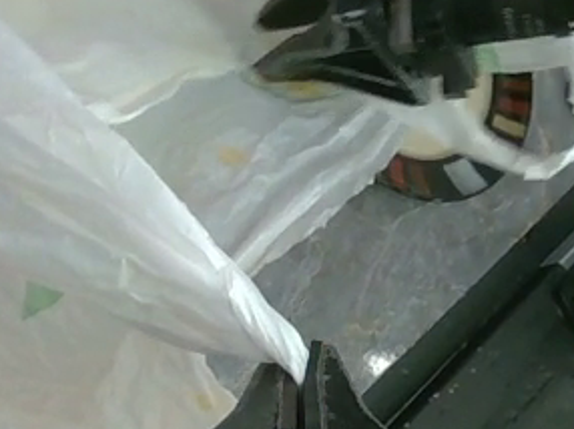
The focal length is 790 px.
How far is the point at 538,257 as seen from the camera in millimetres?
620

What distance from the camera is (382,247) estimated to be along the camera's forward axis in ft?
1.748

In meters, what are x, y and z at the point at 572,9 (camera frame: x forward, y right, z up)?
(0.265, 0.096, 0.069)

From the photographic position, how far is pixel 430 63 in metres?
0.290

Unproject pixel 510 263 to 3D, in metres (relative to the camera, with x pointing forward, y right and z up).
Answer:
(0.600, 0.172, -0.038)

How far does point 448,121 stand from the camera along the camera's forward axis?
57.9 centimetres

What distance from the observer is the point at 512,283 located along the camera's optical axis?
59.9cm

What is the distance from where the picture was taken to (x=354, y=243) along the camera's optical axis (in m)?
0.520

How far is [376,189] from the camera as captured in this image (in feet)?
1.761

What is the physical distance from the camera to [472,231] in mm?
580

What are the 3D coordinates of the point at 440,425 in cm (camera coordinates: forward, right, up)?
(52.8, 10.5, -14.5)

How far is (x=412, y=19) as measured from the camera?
26.9 cm
